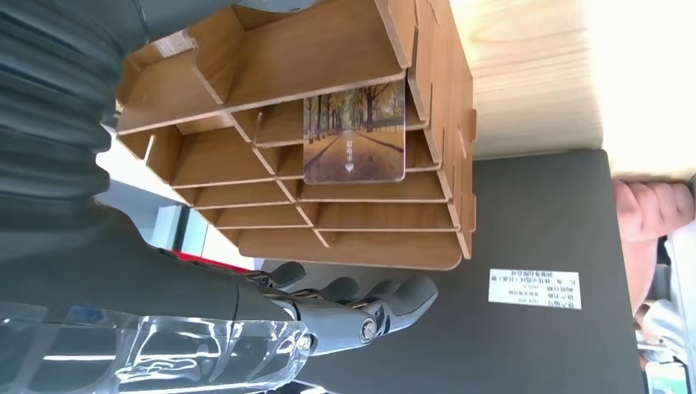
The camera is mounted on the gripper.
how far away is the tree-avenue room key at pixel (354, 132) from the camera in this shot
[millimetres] 186 millimetres
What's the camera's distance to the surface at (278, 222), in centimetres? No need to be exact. 27 centimetres
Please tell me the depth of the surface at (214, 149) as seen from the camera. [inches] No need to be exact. 10 inches
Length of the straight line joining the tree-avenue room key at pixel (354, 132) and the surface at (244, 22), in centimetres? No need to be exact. 10 centimetres
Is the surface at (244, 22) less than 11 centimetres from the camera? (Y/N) N
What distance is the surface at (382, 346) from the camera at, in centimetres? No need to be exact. 32 centimetres
